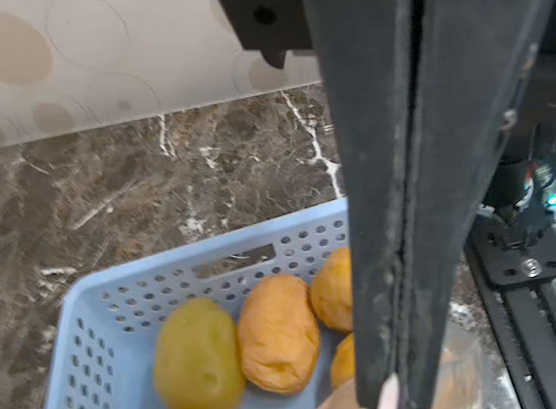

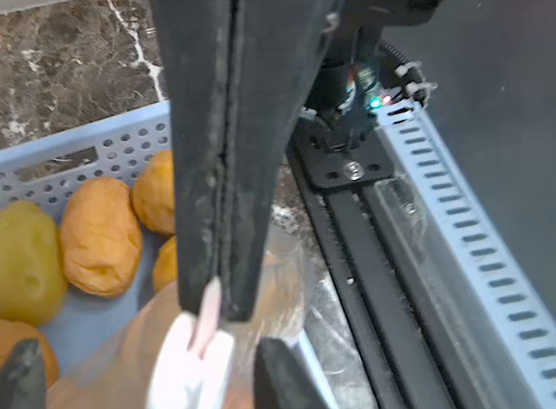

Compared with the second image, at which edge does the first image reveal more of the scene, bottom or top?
Top.
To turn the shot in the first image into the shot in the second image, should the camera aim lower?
Yes.
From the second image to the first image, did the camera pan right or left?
Left.
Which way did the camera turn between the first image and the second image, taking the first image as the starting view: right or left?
Right.
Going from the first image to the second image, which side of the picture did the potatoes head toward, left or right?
Left.
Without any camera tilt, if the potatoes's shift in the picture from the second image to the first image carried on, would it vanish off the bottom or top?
Bottom.
